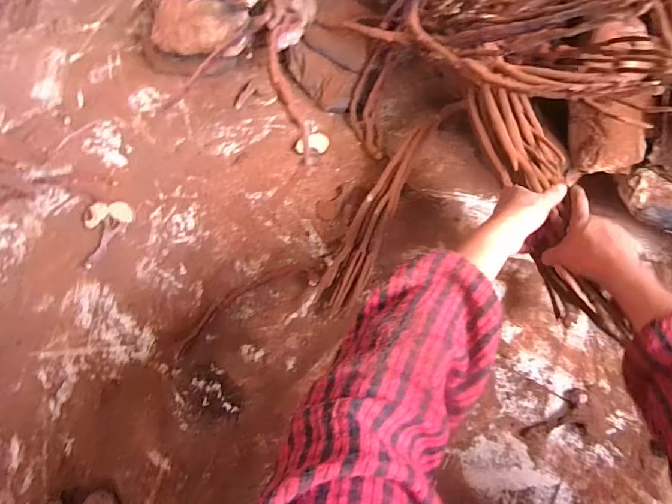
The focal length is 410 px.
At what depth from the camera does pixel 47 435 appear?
716 millimetres

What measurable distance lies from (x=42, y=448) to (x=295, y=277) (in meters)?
0.460

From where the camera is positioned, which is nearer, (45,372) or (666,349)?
(666,349)

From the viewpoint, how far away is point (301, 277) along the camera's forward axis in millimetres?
742

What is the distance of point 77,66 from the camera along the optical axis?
1.099 meters

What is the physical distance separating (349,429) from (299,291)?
0.494m

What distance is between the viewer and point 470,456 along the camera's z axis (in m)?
0.589

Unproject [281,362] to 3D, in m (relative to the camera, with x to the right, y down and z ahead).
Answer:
(-0.084, 0.177, 0.699)

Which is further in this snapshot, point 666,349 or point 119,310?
point 119,310

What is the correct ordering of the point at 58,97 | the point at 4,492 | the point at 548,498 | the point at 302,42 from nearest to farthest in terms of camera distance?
the point at 548,498
the point at 4,492
the point at 302,42
the point at 58,97

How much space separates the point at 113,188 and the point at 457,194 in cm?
70.8

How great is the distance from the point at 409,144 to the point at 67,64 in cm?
95.0

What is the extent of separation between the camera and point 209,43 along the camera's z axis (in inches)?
33.77

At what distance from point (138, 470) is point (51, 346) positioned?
28.4cm

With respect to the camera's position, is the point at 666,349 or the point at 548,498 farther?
the point at 548,498

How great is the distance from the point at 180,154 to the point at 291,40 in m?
0.342

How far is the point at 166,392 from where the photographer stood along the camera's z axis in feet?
2.327

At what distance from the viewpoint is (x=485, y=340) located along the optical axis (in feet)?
1.056

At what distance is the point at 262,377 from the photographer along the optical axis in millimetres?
697

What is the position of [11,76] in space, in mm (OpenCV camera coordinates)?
(-817, -453, 1118)

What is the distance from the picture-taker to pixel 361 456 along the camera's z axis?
0.234m

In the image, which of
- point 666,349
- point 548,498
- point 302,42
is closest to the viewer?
point 666,349

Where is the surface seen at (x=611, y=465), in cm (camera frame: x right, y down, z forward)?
(38.4, 29.6, 55.3)
